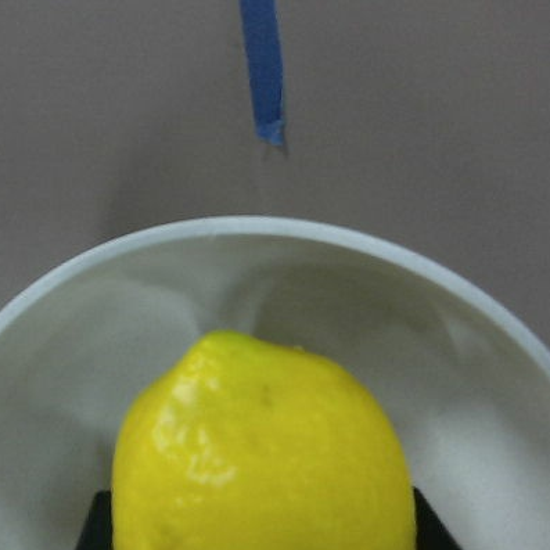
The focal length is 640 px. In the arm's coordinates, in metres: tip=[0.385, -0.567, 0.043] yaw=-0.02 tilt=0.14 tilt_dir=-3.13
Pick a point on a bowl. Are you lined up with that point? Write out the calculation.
Bowl: at (507, 455)
Going straight down, the gripper lands at: (265, 451)
Offset right in the image ≈ 0.062 m
Offset up in the image ≈ 0.014 m
Image right, in the arm's axes = (cos(yaw), sin(yaw)) = (cos(-0.02), sin(-0.02)) = (1.000, -0.020)
Image up, in the arm's axes = (-sin(yaw), cos(yaw)) = (0.020, 1.000)
Move = offset right × image right + offset up × image up = 0.062 × (1.000, -0.020) + 0.014 × (0.020, 1.000) = (0.062, 0.013) m
Target = tip + move = (0.385, -0.567) + (0.062, 0.013) = (0.447, -0.554) m
Distance to move = √(0.062² + 0.013²) = 0.063 m
Lined up (within 0.02 m)? 0.063 ≥ 0.02, so no
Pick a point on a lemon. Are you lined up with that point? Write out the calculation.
Lemon: at (265, 502)
Going straight down, the gripper lands at: (265, 451)
Offset right in the image ≈ 0.005 m
Offset up in the image ≈ 0.024 m, ignoring height (the point only appears below the landing spot because of the viewpoint)
Image right, in the arm's axes = (cos(yaw), sin(yaw)) = (cos(-0.02), sin(-0.02)) = (1.000, -0.020)
Image up, in the arm's axes = (-sin(yaw), cos(yaw)) = (0.020, 1.000)
Move = offset right × image right + offset up × image up = 0.005 × (1.000, -0.020) + 0.024 × (0.020, 1.000) = (0.005, 0.024) m
Target = tip + move = (0.385, -0.567) + (0.005, 0.024) = (0.390, -0.543) m
Distance to move = √(0.005² + 0.024²) = 0.025 m
Lined up (within 0.02 m)? 0.025 ≥ 0.02, so no
